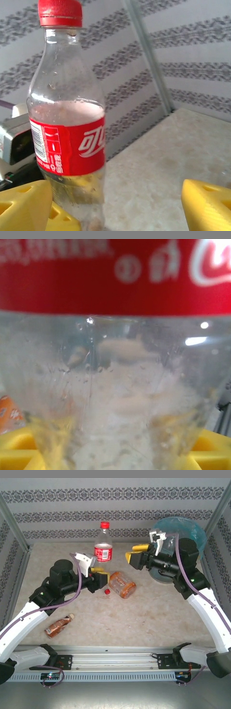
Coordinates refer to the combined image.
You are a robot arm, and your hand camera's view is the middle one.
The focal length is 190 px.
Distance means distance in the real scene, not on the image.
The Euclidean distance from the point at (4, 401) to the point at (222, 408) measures 0.721 m.
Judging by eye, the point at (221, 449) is 0.061 m from the camera.
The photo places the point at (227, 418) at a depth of 0.656 m.
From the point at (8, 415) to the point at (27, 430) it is 0.320 m.
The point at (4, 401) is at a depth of 0.354 m.
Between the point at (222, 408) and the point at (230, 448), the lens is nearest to the point at (230, 448).
